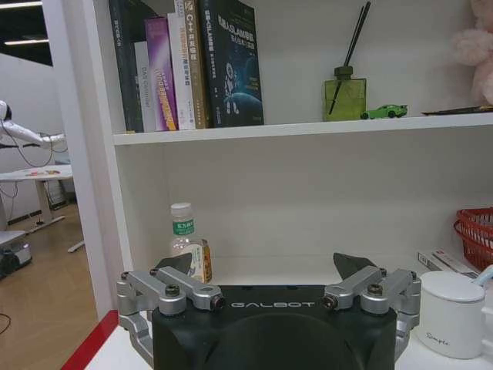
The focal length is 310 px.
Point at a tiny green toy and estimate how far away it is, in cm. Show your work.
Position in the image: (384, 112)
Endpoints: (363, 113), (406, 110)
Apparent span = √((406 - 363)² + (113 - 110)²) = 43 px
Actual span ≈ 7.0 cm
Distance from the camera = focal length × actual span / apparent span = 310 × 7.0 / 43 = 50.5 cm
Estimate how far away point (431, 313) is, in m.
0.426
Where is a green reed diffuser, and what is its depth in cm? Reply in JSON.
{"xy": [344, 93], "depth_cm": 64.0}
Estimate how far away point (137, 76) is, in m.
0.549
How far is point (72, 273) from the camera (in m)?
2.336
